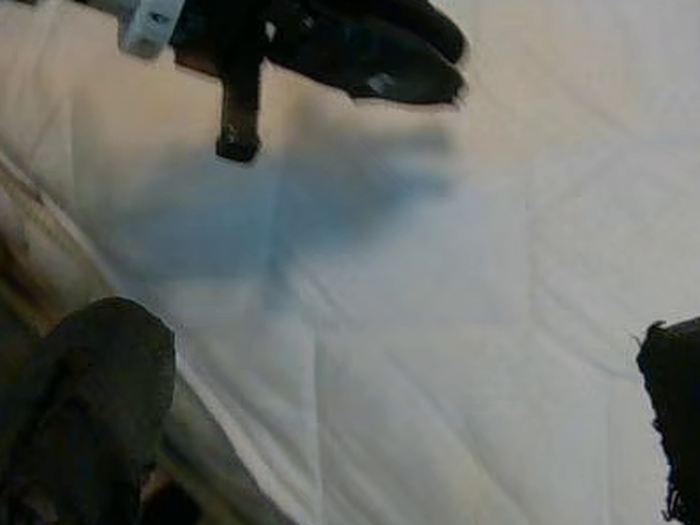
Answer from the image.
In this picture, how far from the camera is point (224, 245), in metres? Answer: about 0.322 metres
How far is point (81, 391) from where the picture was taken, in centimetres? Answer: about 7.6 centimetres
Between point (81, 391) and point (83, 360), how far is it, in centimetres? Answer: about 0.6 centimetres
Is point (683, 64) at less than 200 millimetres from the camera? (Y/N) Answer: N
